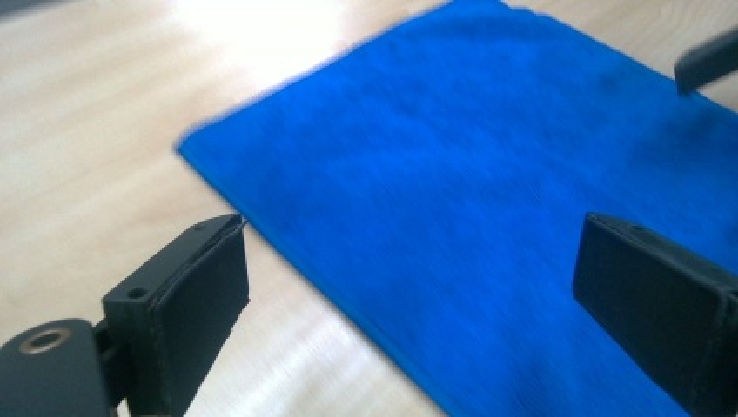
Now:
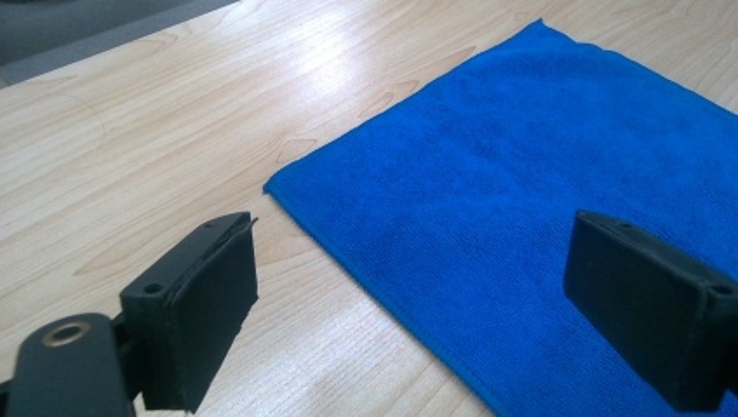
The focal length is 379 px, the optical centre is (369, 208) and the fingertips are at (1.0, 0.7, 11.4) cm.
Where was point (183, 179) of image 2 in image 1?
[89, 142]
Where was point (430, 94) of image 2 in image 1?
[357, 57]
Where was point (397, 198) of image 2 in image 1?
[313, 156]
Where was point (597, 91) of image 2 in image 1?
[527, 51]
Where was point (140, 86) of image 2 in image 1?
[49, 49]
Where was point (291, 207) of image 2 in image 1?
[202, 167]
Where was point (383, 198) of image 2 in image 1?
[298, 156]
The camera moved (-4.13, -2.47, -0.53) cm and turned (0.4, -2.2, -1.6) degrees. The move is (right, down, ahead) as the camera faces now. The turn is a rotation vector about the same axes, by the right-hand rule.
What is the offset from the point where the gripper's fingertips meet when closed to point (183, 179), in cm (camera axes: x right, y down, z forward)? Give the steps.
Match in image 1: (89, 142)
Lens distortion: small
Corrected for the turn = (89, 142) rotated by (-0.4, 2.2, 1.6) degrees = (113, 139)
Parallax in x = 113 - 183 = -70 px
Pixels from centre = 113 - 369 = -256 px
Depth = (focal length · move right - pixels from centre · move ahead) / parallax = (379 · (-4.13) - (-256) · (-0.53)) / (-70) = (-1565.27 - 135.68) / (-70) = -1700.95 / (-70) = 24.3 cm
Right of the camera = (x - centre x) · depth / focal length = (183 - 369) · 24.3 / 379 = -11.9 cm
Down from the camera = (y - centre y) · depth / focal length = (179 - 208) · 24.3 / 379 = -1.9 cm
From the fingertips = (right, down, depth) - fingertips = (-11.9, -1.9, 24.3) - (1.0, 0.7, 11.4) = (-12.9, -2.6, 12.9) cm
If I closed now, would that point be between the fingertips? no
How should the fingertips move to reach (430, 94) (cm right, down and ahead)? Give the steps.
Match in image 1: (357, 57)
Lens distortion: small
Corrected for the turn = (357, 57) rotated by (-0.4, 2.2, 1.6) degrees = (376, 60)
Parallax in x = 376 - 430 = -54 px
Pixels from centre = 376 - 369 = 7 px
Depth = (focal length · move right - pixels from centre · move ahead) / parallax = (379 · (-4.13) - 7 · (-0.53)) / (-54) = (-1565.27 - (-3.71)) / (-54) = -1561.56 / (-54) = 28.9 cm
Right of the camera = (x - centre x) · depth / focal length = (430 - 369) · 28.9 / 379 = 4.7 cm
Down from the camera = (y - centre y) · depth / focal length = (94 - 208) · 28.9 / 379 = -8.7 cm
From the fingertips = (right, down, depth) - fingertips = (4.7, -8.7, 28.9) - (1.0, 0.7, 11.4) = (3.7, -9.4, 17.5) cm
If I closed now, would that point be between the fingertips? no
